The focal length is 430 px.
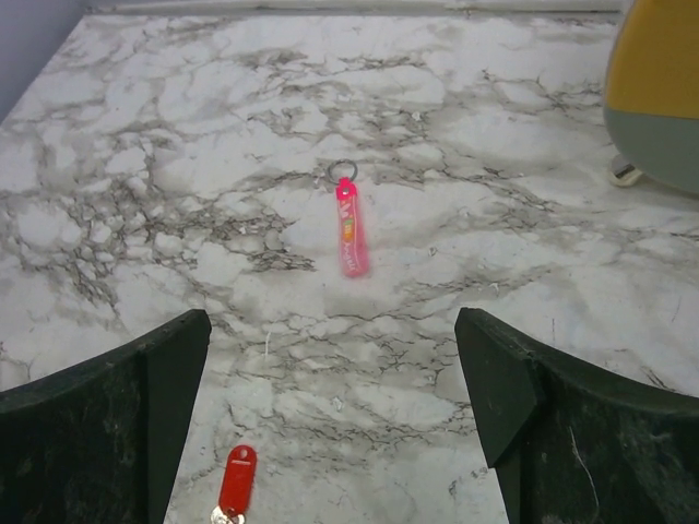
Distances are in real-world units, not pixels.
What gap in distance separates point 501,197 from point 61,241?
46.6 cm

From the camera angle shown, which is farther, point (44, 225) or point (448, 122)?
point (44, 225)

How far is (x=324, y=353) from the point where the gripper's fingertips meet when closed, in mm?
205

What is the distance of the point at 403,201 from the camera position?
0.389 m

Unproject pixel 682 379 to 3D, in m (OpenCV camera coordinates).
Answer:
(0.217, 0.076, 0.279)

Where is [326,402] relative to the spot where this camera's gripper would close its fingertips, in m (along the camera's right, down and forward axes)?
(-0.013, 0.088, 0.181)

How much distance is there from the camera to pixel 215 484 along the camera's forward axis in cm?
32.4

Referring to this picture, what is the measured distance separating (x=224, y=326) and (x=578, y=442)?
0.343m

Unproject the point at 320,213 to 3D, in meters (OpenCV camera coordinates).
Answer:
(-0.029, -0.047, 0.404)

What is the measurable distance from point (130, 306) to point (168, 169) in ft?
0.529

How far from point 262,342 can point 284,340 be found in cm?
2.0

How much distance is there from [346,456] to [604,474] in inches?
10.60

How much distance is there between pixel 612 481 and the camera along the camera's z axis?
66 millimetres

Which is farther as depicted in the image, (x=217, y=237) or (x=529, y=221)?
(x=217, y=237)

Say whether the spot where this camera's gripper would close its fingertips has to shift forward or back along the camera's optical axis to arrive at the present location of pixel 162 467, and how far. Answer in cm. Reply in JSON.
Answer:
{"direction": "back", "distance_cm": 3.9}

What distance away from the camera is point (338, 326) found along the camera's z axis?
1.159 feet

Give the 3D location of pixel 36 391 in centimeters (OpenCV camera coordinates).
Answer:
(-6.0, 2.4, 8.0)

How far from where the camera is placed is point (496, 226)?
0.356m

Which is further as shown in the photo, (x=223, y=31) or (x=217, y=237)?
(x=223, y=31)

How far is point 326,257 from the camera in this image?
1.258ft

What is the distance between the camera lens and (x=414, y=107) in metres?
0.432

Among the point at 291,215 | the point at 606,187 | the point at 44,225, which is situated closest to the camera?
the point at 606,187

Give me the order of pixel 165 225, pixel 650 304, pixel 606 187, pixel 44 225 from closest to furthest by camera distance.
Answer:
pixel 650 304 < pixel 606 187 < pixel 165 225 < pixel 44 225

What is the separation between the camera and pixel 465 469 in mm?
288

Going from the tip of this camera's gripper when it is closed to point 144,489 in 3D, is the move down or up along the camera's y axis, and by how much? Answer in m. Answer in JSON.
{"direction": "down", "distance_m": 0.035}

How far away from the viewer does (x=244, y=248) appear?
1.344ft

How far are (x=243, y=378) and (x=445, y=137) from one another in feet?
0.933
